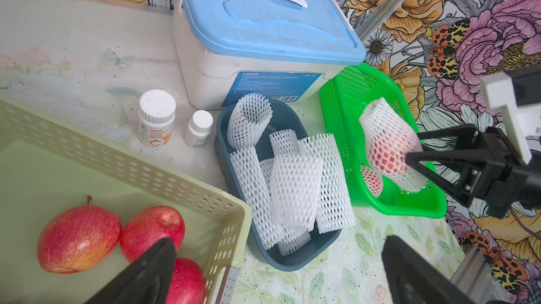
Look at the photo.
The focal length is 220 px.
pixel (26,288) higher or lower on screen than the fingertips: lower
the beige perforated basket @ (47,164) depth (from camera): 25.7 centimetres
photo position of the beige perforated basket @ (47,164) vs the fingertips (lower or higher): higher
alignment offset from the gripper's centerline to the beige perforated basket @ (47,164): 27.9 centimetres to the left, then 6.4 centimetres down
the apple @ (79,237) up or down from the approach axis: down
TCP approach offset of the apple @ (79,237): 7.5 centimetres
